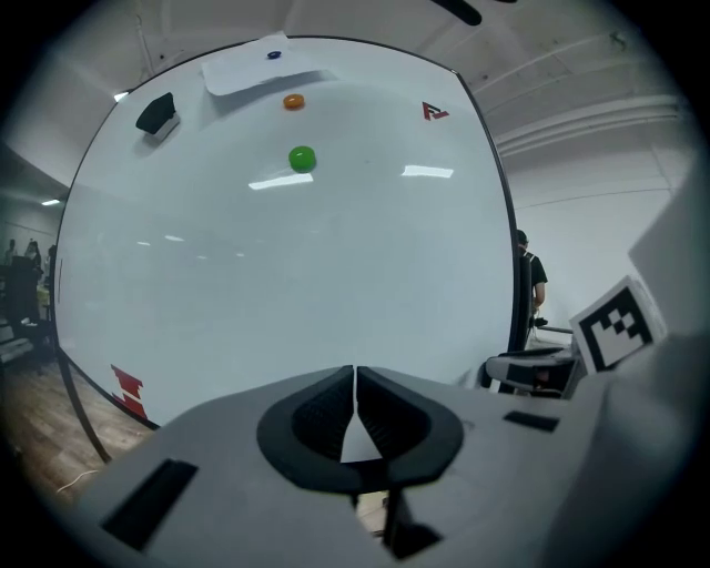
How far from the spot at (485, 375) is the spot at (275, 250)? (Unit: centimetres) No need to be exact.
34 centimetres.
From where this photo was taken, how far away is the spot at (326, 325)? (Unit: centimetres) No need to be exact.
17 centimetres.
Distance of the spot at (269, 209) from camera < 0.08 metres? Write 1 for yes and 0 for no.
0
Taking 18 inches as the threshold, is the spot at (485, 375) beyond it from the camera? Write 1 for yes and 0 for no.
0
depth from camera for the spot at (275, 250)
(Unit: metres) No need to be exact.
0.16 metres.
